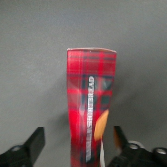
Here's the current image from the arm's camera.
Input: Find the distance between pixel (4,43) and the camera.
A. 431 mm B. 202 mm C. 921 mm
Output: B
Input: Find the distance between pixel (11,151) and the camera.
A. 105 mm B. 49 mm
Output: A
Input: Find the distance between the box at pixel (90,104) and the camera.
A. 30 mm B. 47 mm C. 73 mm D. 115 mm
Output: D
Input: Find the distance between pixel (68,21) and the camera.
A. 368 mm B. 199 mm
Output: B
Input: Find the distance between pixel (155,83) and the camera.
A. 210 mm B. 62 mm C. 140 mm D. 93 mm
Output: A
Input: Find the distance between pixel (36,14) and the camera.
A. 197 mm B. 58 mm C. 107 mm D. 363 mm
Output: A
